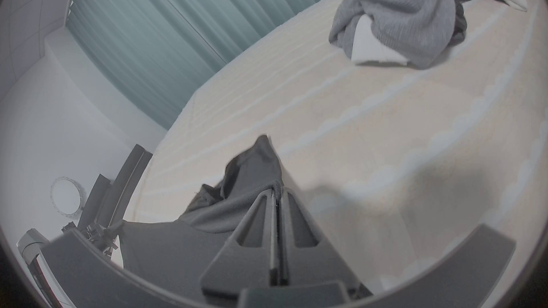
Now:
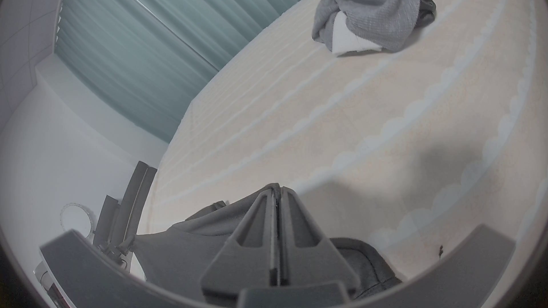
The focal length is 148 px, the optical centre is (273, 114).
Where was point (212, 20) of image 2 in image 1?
[226, 12]
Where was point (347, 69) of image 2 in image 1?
[366, 81]
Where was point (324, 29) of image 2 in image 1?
[344, 33]
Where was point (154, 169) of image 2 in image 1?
[150, 155]
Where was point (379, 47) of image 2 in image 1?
[405, 61]
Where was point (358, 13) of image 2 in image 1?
[387, 18]
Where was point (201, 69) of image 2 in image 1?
[209, 60]
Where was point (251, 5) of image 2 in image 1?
[267, 1]
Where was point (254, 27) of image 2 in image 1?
[268, 24]
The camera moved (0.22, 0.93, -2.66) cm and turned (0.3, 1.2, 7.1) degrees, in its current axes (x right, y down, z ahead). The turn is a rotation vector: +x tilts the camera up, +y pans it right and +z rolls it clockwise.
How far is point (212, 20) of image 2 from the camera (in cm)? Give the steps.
Match in image 1: (226, 12)
Lens distortion: too large to triangulate
Estimated depth ≈ 111.0 cm
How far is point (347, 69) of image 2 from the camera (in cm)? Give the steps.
Match in image 1: (366, 81)
Lens distortion: too large to triangulate
Estimated depth ≈ 20.1 cm
